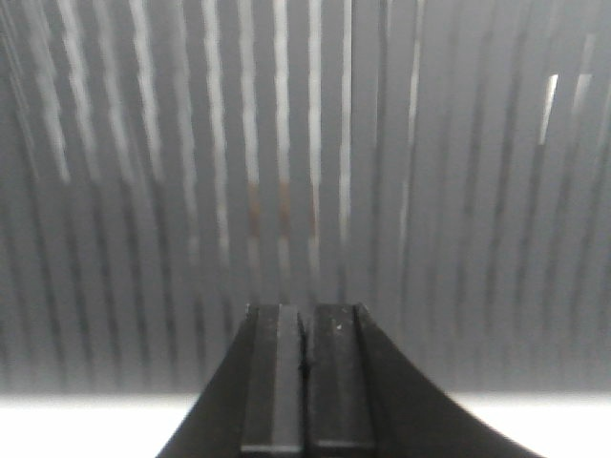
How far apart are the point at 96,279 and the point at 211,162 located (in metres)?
0.094

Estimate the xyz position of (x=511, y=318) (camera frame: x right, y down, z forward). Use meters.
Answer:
(0.119, 0.060, 0.277)

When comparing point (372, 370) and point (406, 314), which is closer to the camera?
point (372, 370)

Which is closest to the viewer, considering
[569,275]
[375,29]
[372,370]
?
[372,370]

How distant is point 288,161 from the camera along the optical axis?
0.248m

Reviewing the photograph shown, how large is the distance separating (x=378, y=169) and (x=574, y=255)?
12.2cm

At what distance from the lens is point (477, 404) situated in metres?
0.295

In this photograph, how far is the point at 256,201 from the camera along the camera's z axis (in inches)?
9.97

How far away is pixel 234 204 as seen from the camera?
10.00 inches

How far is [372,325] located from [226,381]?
0.108 feet

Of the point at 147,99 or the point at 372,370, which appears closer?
the point at 372,370

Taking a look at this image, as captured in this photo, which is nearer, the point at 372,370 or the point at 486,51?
the point at 372,370

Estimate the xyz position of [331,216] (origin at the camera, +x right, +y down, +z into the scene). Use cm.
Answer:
(1.4, 0.1, 25.6)

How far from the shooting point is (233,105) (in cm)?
24.1

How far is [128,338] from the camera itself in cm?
27.6

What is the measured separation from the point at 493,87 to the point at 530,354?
161 mm

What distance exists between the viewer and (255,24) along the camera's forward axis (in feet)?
0.764

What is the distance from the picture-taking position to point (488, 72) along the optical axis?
23.8cm

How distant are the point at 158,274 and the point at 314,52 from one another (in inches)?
5.75

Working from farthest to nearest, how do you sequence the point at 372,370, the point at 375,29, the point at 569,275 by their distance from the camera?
the point at 569,275
the point at 375,29
the point at 372,370

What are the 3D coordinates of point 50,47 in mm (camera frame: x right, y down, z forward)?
(-126, -83, 237)

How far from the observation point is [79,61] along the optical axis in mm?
238

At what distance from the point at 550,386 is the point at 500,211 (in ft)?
0.404
